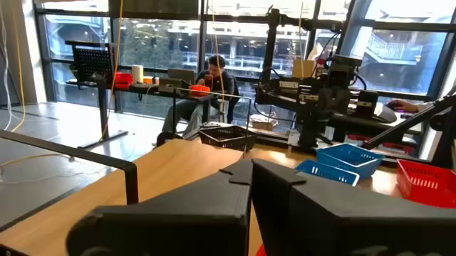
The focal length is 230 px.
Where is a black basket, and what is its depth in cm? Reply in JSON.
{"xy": [222, 134], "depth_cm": 80.3}
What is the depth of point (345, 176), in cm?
52.5
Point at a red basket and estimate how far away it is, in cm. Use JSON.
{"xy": [425, 174], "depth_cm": 54.7}
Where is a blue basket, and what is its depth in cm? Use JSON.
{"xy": [311, 167], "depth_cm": 54.0}
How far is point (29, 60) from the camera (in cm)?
321.2
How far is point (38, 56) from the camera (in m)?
3.289
